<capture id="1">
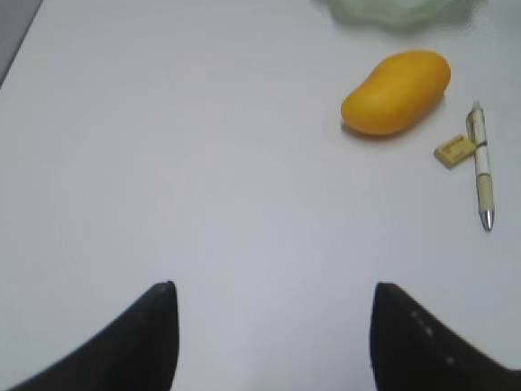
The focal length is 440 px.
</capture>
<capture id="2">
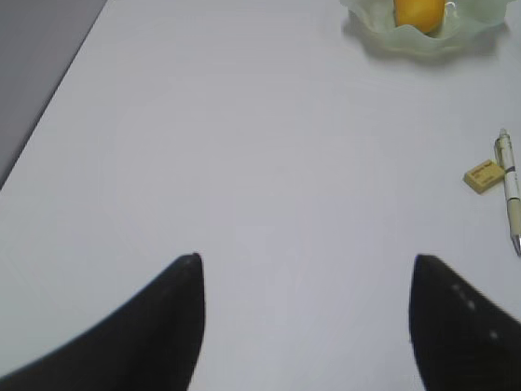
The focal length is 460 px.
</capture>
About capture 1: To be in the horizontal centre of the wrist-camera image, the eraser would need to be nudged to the left.
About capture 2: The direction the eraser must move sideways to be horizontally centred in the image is left.
